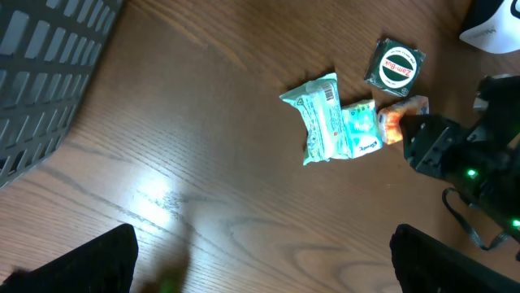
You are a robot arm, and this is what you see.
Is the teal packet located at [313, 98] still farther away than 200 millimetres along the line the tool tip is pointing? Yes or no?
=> yes
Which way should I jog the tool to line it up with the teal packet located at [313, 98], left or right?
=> right
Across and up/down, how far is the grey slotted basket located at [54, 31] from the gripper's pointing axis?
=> 15.8 centimetres to the left; 6.4 centimetres up
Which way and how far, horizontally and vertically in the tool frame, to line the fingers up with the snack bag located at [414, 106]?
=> 22.3 centimetres to the right; 4.2 centimetres down
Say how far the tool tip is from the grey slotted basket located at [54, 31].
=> 22.5 centimetres
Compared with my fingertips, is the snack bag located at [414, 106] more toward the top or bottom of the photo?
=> top
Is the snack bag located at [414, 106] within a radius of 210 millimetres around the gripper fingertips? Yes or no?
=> no
